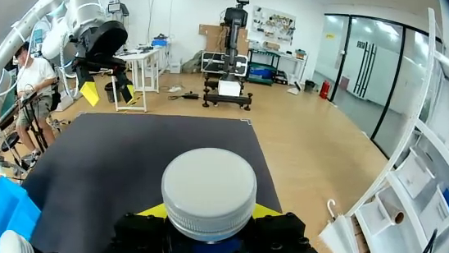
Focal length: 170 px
the grey cap grip opening:
3.7 cm
the grey cap camera distance:
6.3 cm
